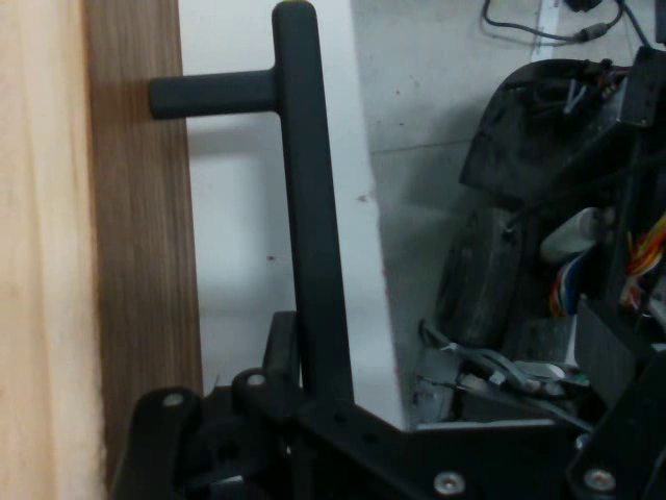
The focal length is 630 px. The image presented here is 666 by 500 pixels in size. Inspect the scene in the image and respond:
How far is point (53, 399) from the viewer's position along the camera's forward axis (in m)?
0.114

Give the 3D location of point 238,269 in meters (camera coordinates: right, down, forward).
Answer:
(-0.039, 0.008, 0.258)

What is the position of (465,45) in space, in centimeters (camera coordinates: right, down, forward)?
(17.5, -27.1, 84.3)

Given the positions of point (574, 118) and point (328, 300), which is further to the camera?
point (574, 118)

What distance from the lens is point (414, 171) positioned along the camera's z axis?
818 mm

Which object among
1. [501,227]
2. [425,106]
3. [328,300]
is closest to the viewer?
[328,300]

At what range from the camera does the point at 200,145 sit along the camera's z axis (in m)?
0.266

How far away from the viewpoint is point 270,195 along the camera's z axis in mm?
262

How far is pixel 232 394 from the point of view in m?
0.135

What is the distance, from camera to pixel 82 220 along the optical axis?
11.9cm

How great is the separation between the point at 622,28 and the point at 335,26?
2.335 feet

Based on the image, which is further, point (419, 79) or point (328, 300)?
point (419, 79)

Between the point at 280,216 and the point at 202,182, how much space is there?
3.6cm

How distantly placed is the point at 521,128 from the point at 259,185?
1.591ft

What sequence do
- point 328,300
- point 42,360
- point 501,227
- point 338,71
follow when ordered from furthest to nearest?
point 501,227
point 338,71
point 328,300
point 42,360

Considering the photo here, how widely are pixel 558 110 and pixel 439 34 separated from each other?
0.256m

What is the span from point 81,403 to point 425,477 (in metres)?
0.064

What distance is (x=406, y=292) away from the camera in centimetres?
79.4

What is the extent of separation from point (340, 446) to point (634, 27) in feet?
2.941

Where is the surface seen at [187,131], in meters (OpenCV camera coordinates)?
(-0.061, -0.049, 0.266)

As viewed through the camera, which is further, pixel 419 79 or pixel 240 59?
pixel 419 79

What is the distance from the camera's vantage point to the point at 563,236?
0.606 m

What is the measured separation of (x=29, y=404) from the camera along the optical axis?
0.113m
